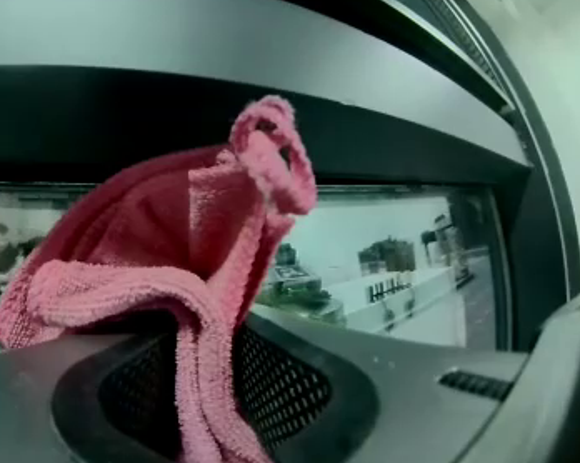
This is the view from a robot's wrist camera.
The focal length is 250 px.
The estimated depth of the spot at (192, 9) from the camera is 5.4 centimetres.
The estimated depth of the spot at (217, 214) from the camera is 8.5 centimetres.
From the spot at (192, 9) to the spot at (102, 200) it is 7.4 centimetres.
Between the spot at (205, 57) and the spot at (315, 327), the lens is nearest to the spot at (205, 57).
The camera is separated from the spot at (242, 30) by 6.3 centimetres.
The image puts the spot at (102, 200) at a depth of 7.3 centimetres.
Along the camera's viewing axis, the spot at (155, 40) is 4.7 centimetres out.
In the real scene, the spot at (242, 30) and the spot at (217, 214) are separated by 6.3 centimetres, point to point.
